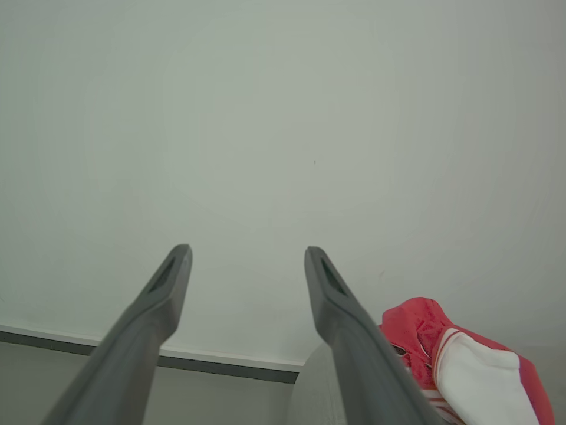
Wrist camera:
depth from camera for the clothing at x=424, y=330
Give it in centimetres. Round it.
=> 35
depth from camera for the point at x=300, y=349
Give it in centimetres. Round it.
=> 75
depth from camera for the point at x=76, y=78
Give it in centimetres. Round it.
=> 60
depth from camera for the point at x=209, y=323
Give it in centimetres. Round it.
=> 73
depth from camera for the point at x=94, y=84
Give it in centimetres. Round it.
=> 60
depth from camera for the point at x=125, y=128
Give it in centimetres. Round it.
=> 62
